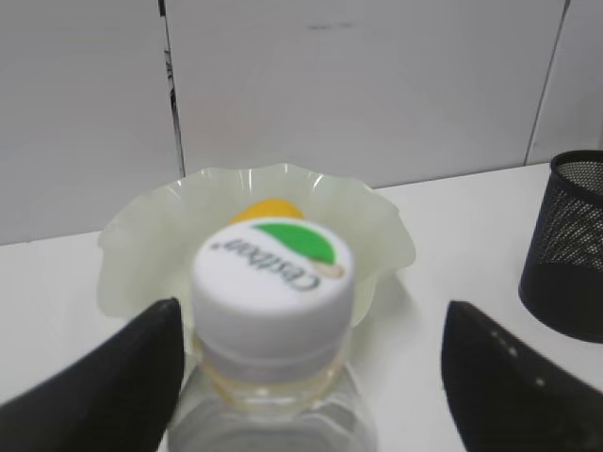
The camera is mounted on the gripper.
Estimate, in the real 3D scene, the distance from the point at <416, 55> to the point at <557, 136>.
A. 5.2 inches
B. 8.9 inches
B
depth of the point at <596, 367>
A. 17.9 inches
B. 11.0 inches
B
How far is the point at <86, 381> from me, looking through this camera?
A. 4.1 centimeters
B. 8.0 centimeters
B
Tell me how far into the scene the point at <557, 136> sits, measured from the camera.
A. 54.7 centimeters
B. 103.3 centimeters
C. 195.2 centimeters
A
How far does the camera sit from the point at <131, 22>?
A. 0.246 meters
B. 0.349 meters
B
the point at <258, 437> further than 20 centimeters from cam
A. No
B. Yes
A
